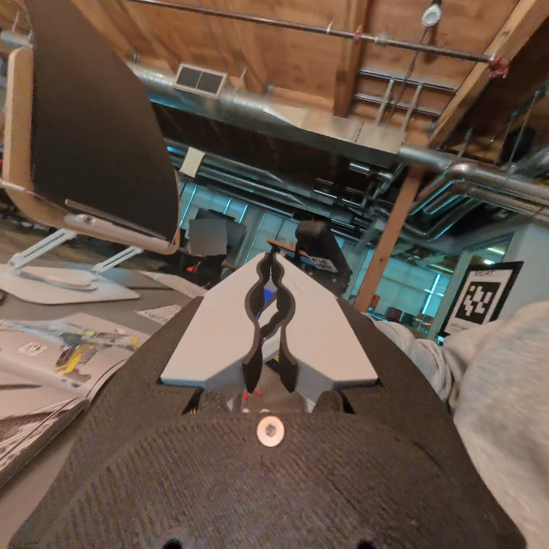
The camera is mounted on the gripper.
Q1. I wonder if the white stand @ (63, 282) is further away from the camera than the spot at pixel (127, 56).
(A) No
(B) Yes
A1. (A)

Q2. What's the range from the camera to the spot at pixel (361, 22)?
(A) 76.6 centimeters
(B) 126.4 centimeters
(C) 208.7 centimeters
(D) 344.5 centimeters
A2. (C)

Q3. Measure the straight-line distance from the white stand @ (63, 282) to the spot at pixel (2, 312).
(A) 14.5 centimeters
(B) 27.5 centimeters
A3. (A)

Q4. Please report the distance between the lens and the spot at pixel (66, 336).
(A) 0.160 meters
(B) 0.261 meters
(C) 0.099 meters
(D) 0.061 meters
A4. (B)

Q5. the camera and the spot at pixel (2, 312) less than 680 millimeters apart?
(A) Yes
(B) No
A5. (A)

